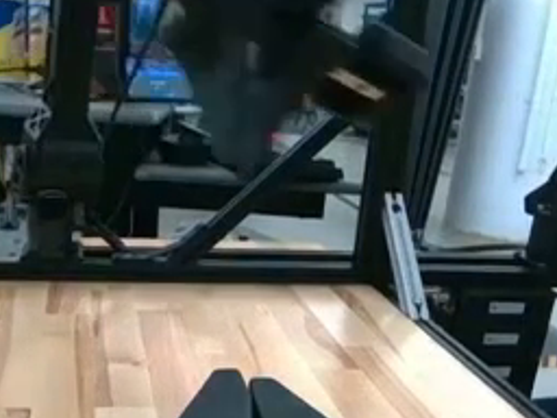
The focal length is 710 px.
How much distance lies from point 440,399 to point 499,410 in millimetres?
45

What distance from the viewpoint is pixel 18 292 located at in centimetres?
69.1

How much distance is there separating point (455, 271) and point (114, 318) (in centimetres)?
39.6

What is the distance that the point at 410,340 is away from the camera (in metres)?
0.673

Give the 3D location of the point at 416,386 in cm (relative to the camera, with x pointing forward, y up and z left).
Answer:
(58.7, -14.7, -11.2)

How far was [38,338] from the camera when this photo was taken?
60.0cm

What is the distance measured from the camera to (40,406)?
496mm

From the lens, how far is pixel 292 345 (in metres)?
0.637

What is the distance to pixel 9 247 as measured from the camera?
0.773 metres

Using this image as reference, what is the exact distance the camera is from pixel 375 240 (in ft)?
2.730

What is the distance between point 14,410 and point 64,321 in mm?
154

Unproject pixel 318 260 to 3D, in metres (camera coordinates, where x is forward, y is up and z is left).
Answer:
(0.863, -0.063, -0.046)

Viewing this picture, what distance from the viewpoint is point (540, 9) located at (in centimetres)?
371.5

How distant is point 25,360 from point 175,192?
1.658 ft

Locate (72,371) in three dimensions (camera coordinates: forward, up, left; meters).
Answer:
(0.551, -0.132, 0.168)

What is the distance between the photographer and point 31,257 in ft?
2.468
